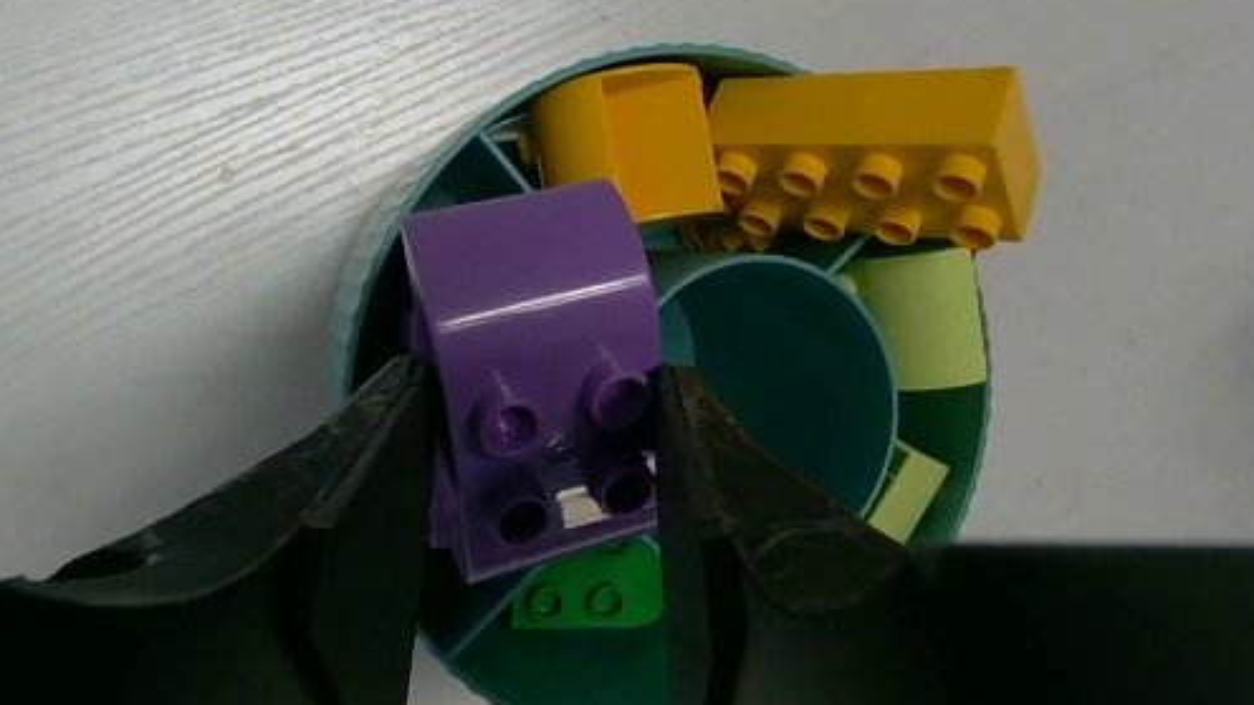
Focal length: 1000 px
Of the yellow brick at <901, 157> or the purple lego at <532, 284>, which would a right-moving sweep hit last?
the yellow brick
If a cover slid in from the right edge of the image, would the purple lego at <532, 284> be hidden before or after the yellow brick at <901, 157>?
after
